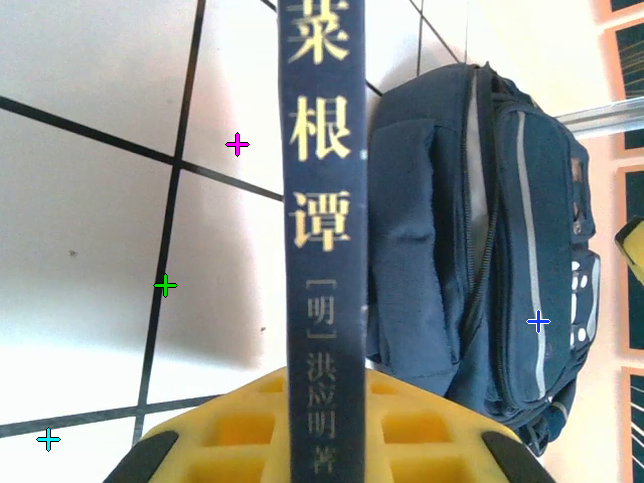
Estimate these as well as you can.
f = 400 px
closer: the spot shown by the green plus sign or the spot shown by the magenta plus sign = the spot shown by the green plus sign
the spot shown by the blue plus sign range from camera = 30.1 cm
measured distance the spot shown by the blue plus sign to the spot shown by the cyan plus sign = 30.8 cm
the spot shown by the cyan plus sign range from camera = 13.0 cm
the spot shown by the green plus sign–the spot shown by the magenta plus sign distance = 7.5 cm
